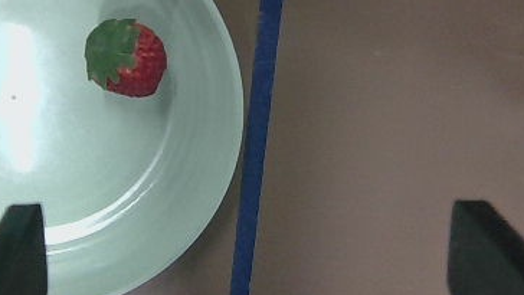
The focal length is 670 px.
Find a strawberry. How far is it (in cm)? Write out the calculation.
Position in the image: (125, 56)
Opposite edges: (85, 58), (166, 58)
Apparent size = 166 - 85 = 81 px
Real size ~ 3.2 cm
Depth = focal length * real size / apparent size = 670 * 3.2 / 81 = 26.5 cm
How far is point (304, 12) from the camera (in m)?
0.291
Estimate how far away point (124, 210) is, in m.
0.311
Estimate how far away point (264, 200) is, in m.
0.323
